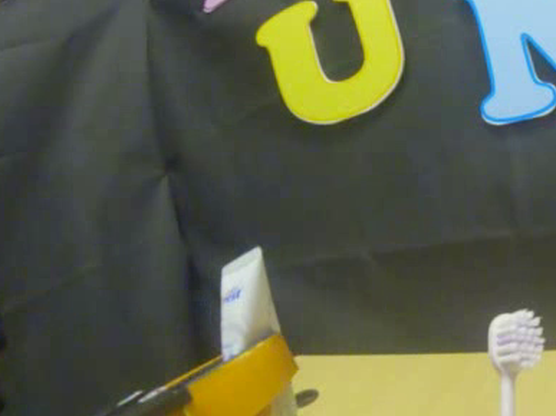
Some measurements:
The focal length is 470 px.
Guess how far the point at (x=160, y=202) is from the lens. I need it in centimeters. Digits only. 129.5
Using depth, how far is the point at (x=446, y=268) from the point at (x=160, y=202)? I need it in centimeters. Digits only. 86.4
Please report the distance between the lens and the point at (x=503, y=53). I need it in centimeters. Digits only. 58.6
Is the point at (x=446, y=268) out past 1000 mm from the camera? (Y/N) N
